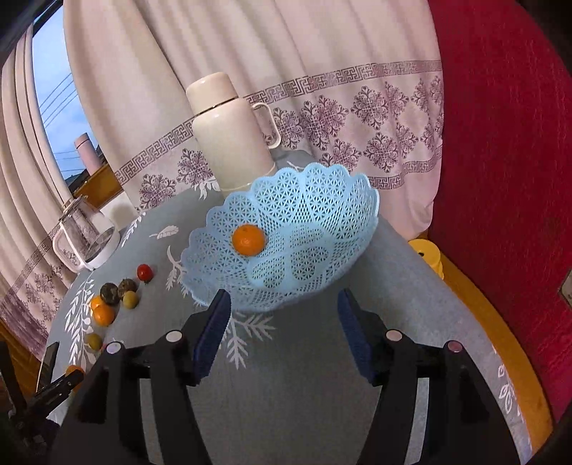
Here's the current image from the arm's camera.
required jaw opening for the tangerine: 39 millimeters
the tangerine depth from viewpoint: 252 millimeters
